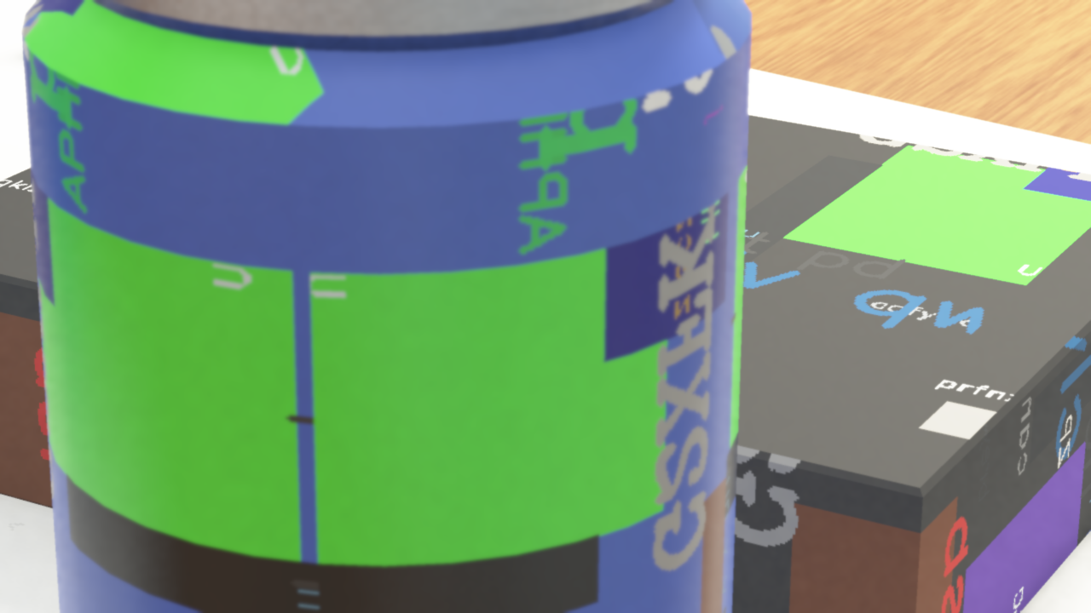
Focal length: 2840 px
3D distance between point (x=1007, y=150) and point (x=293, y=478):
36.0cm
camera range to point (x=899, y=18):
67.2cm
camera proximity point (x=740, y=567) vs point (x=142, y=131):
Point (x=142, y=131)
point (x=762, y=417)-to-point (x=1007, y=150) depth gap:
21.3cm
closer to camera (point (x=760, y=340) vs point (x=293, y=478)):
Point (x=293, y=478)
